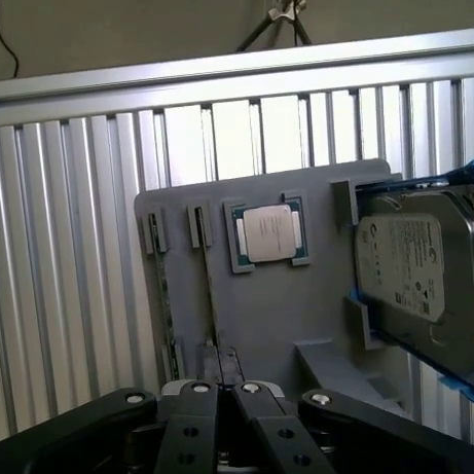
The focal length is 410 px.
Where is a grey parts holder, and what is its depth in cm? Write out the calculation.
Position in the image: (262, 308)
Edge pixels: (260, 176), (291, 395)
Size in pixels = sqrt((291 - 260)**2 + (395 - 176)**2) = 221 px
Real size ~ 18.5 cm
Distance = focal length * real size / size in pixels = 410 * 18.5 / 221 = 34.3 cm
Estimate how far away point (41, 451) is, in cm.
8.0
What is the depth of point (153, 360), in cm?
35.3
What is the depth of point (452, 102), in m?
0.329
